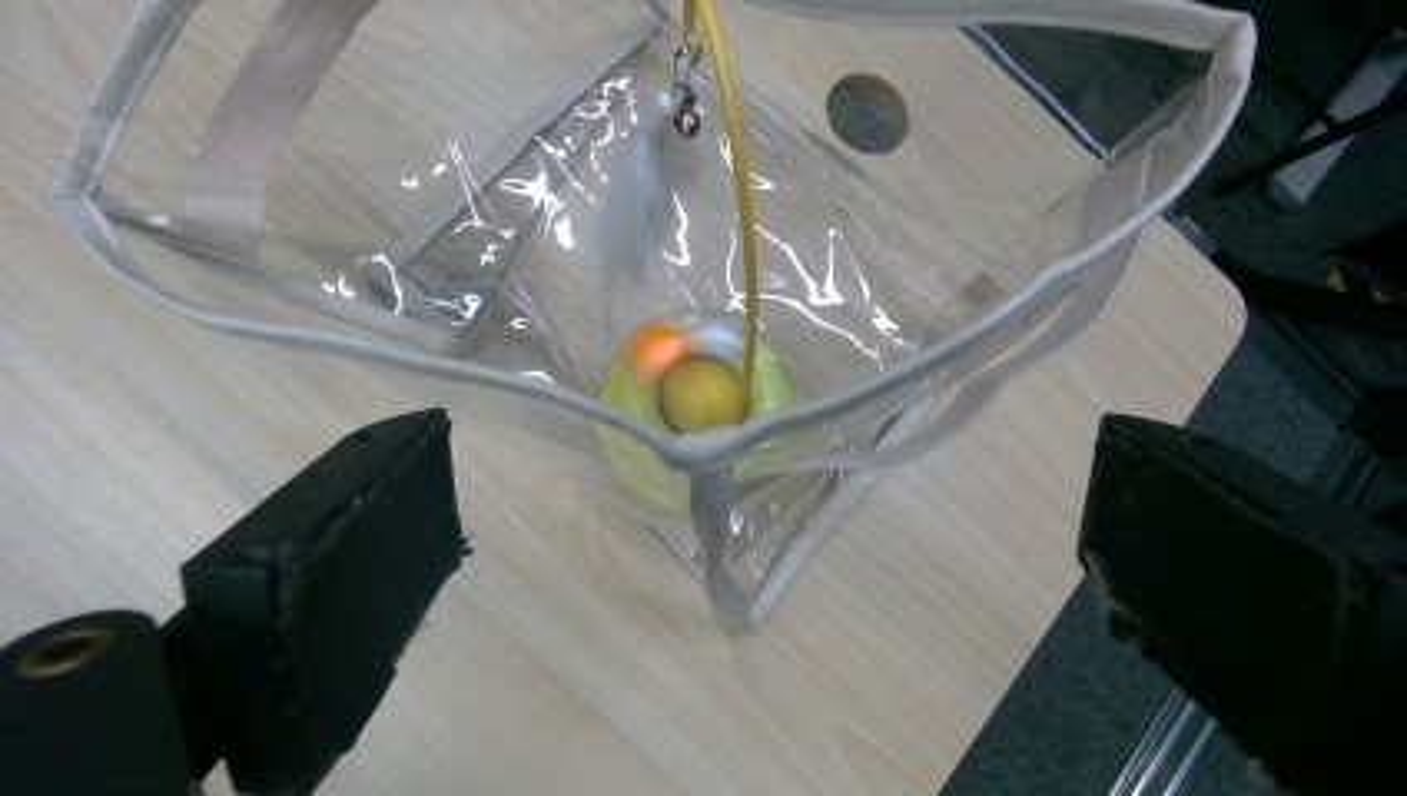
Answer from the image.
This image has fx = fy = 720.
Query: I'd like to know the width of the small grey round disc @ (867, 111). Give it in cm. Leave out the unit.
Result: 4.7
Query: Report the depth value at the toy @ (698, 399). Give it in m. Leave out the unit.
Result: 0.303
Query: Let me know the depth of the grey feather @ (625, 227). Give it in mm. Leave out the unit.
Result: 366
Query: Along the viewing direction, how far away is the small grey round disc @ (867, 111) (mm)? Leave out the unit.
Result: 405
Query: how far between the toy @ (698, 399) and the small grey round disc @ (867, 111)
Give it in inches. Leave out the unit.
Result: 8.4
